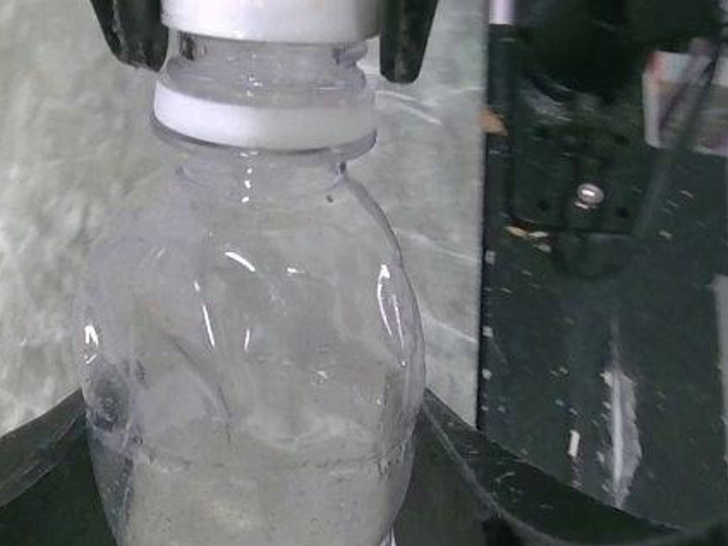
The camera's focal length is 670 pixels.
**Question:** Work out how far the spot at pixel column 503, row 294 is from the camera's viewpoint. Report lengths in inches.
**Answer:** Approximately 13.5 inches.

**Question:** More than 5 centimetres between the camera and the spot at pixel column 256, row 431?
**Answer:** yes

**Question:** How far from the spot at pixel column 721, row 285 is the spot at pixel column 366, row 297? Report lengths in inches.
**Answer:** It comes to 12.3 inches.

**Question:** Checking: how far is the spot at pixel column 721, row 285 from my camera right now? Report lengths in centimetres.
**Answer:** Roughly 35.1 centimetres.

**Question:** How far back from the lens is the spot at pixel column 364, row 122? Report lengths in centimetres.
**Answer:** Estimated at 9.3 centimetres.

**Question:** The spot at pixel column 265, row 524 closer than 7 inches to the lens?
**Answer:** yes

